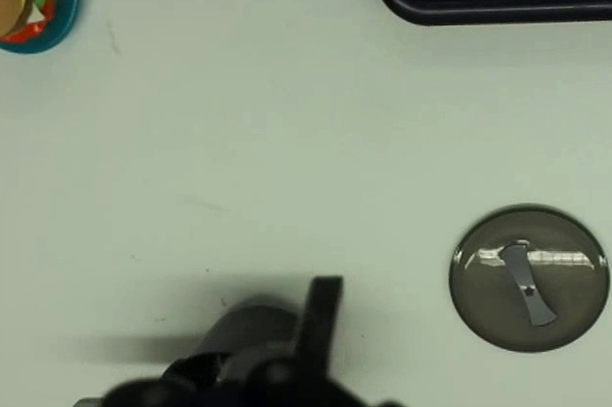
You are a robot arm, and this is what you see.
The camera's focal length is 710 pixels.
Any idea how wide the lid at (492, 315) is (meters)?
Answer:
Looks like 0.114 meters.
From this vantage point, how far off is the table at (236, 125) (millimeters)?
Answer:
It's 508 millimeters away.
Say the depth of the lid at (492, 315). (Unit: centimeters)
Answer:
The lid at (492, 315) sits about 52.4 centimeters away.
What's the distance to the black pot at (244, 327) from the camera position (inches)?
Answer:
About 19.8 inches from the camera.
